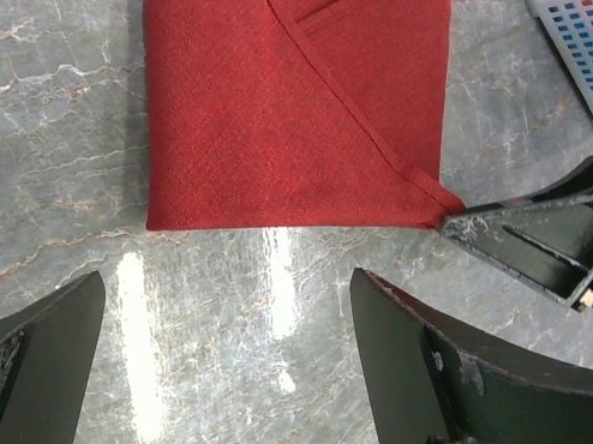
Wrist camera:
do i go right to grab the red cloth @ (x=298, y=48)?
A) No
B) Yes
B
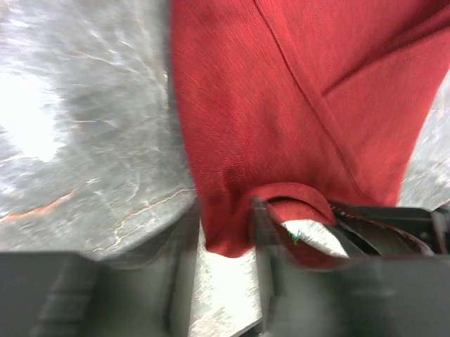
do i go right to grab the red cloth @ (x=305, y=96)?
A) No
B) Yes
B
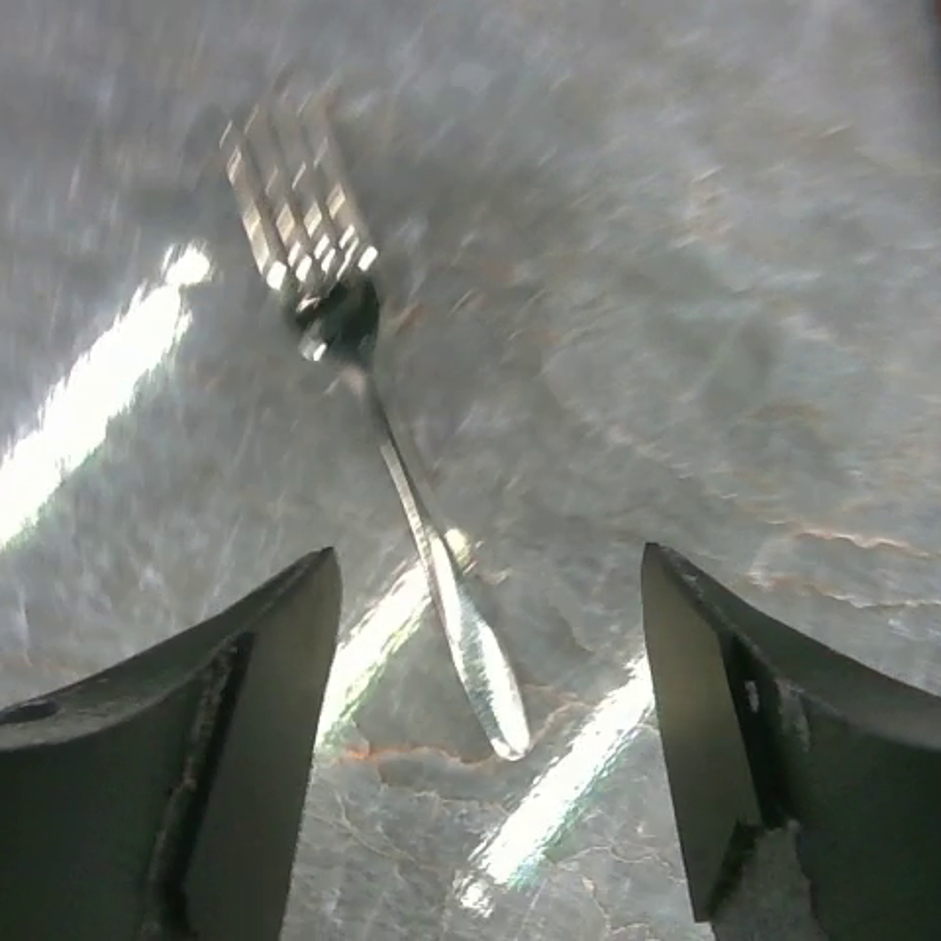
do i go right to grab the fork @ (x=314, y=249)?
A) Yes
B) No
B
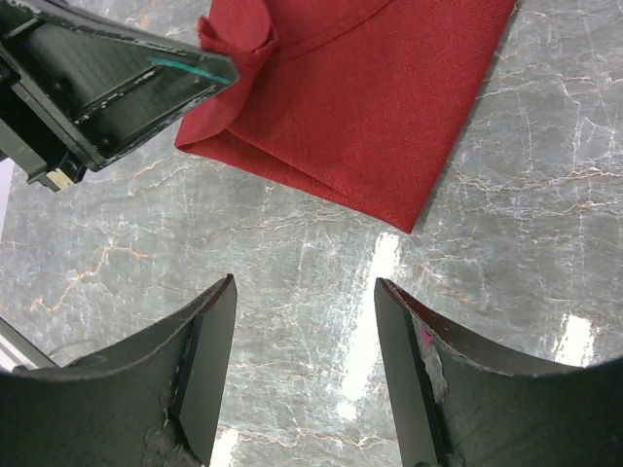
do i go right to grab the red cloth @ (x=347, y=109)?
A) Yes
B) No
A
